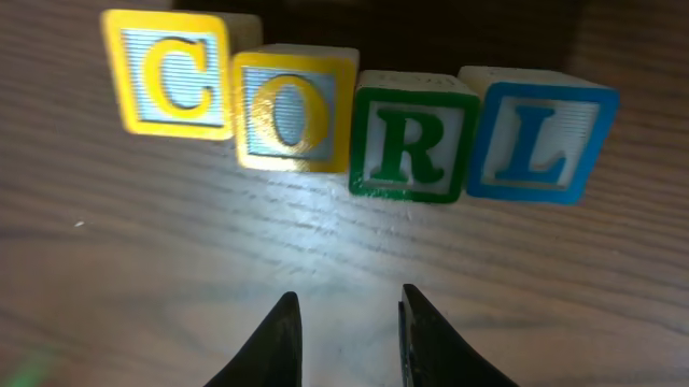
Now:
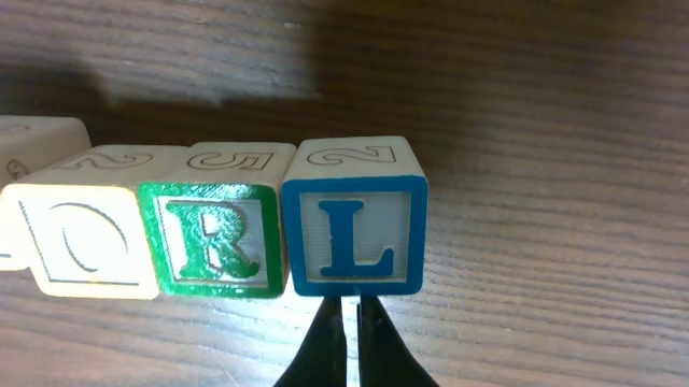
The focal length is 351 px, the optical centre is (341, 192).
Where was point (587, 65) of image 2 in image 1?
out of view
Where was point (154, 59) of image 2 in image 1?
out of view
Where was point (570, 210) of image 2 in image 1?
out of view
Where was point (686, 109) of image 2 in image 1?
out of view
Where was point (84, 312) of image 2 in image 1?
[218, 215]
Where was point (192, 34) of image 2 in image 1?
out of view
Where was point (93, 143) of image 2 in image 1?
[264, 42]
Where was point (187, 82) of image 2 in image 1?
out of view
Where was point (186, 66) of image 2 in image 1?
out of view
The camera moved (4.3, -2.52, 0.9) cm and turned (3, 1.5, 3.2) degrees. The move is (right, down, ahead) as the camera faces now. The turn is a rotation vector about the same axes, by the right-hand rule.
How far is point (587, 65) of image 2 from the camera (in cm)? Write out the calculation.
In image 1: out of view, so can't triangulate
Depth ≈ 8.8 cm
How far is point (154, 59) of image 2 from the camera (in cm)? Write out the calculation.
In image 1: out of view, so can't triangulate
Depth ≈ 9.1 cm
